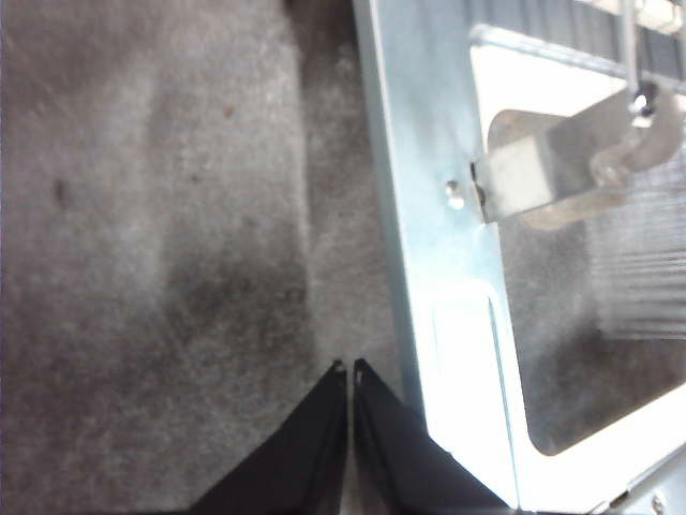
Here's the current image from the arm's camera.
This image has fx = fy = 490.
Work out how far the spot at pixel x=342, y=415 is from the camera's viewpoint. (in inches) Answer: 3.8 in
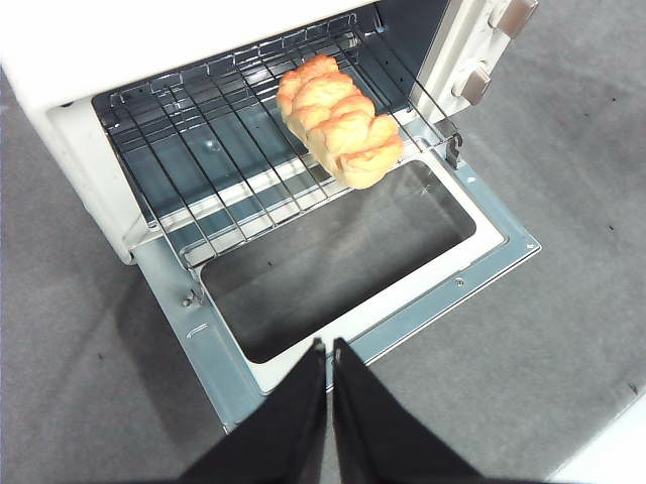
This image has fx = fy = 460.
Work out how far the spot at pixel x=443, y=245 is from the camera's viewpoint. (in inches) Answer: 16.9 in
